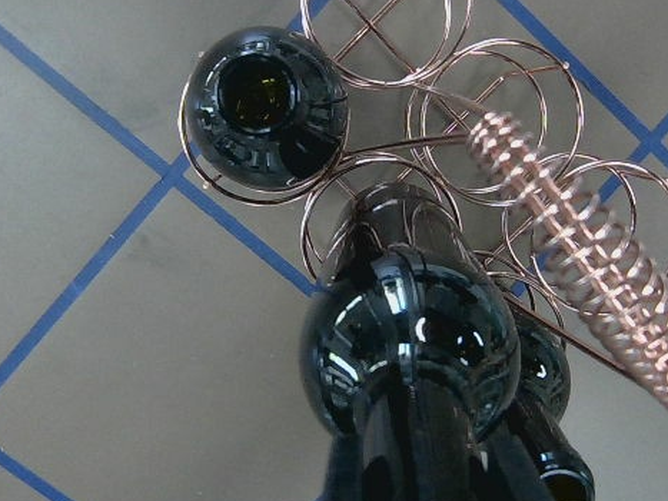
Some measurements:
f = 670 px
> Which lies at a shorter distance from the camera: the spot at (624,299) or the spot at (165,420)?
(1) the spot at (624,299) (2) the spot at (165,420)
(1)
